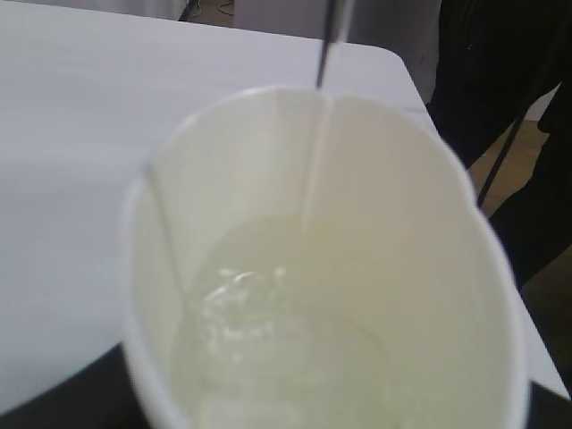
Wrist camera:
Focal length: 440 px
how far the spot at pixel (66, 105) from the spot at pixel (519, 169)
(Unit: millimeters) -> 1475 millimeters
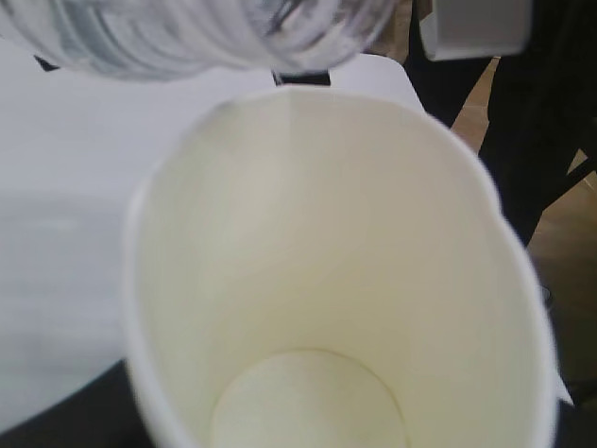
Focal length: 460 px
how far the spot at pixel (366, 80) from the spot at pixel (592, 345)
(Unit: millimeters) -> 963 millimeters
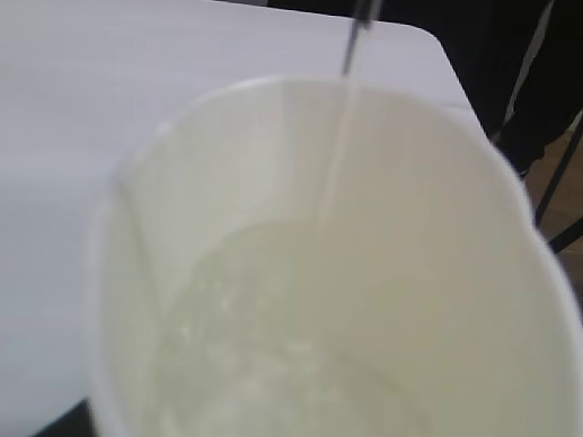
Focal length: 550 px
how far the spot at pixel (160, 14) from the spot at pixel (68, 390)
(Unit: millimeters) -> 309 millimeters
